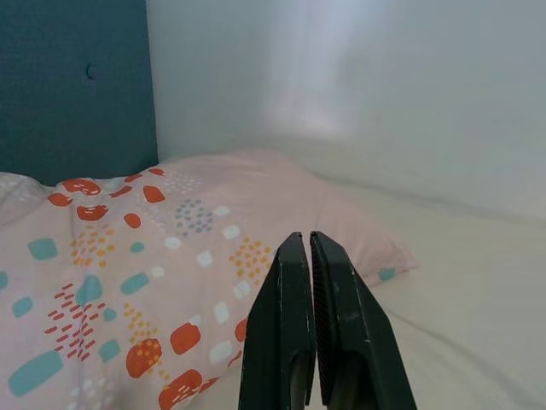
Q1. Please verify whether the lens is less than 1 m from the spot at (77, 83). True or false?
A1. true

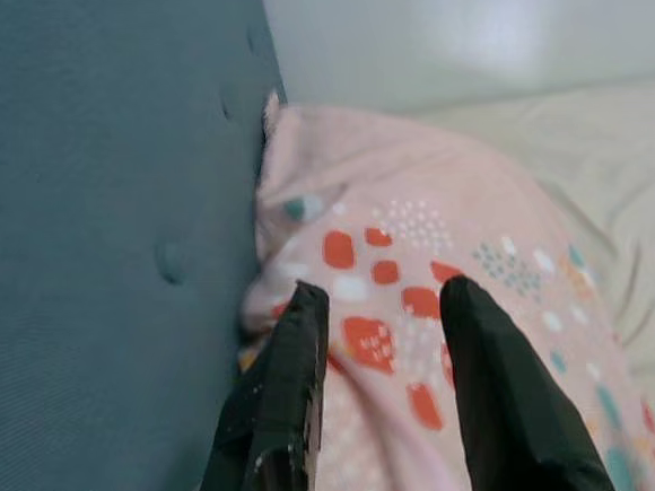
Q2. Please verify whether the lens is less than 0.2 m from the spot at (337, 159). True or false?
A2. false

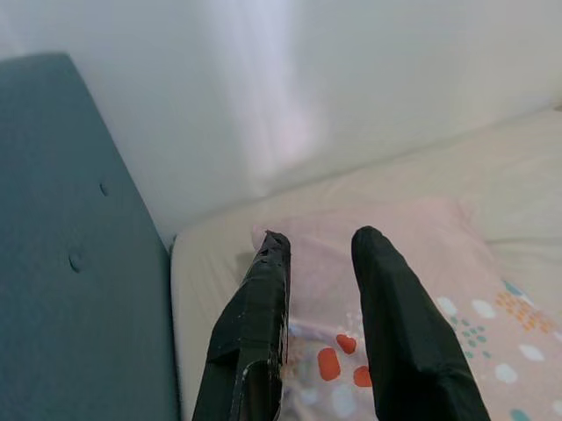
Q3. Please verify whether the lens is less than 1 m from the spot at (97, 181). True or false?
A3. true

